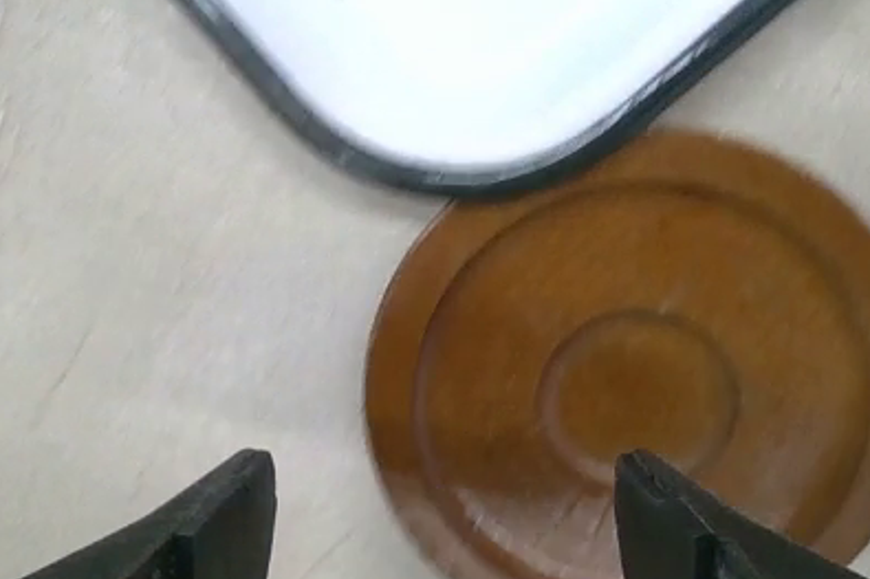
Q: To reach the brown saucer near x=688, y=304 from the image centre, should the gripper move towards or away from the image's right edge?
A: towards
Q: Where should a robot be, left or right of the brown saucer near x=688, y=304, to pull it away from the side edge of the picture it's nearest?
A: left
